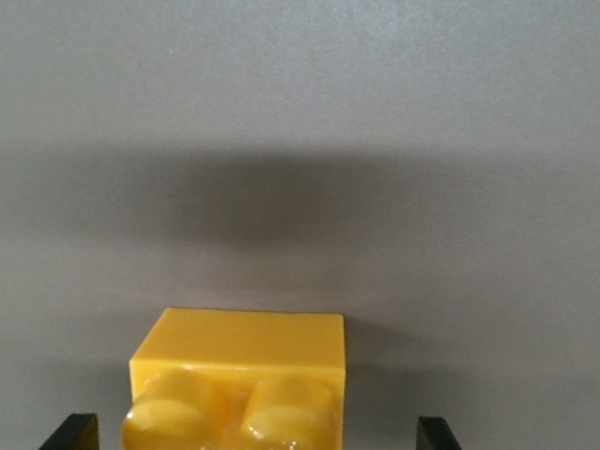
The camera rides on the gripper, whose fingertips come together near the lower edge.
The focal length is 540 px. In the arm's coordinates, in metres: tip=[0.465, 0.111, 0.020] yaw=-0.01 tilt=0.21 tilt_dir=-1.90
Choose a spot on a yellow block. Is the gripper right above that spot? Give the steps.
Yellow block: at (244, 385)
Where the gripper would land: (260, 428)
Gap right in the image ≈ -0.003 m
Gap up in the image ≈ 0.016 m
Image right, in the arm's axes = (cos(yaw), sin(yaw)) = (cos(-0.01), sin(-0.01)) = (1.000, -0.010)
Image up, in the arm's axes = (-sin(yaw), cos(yaw)) = (0.010, 1.000)
Move = gap right × image right + gap up × image up = -0.003 × (1.000, -0.010) + 0.016 × (0.010, 1.000) = (-0.003, 0.016) m
Goal = tip + move = (0.465, 0.111) + (-0.003, 0.016) = (0.462, 0.127) m
Length of the move = √((-0.003)² + 0.016²) = 0.016 m
Lined up (within 0.02 m)? 0.016 < 0.02, so yes
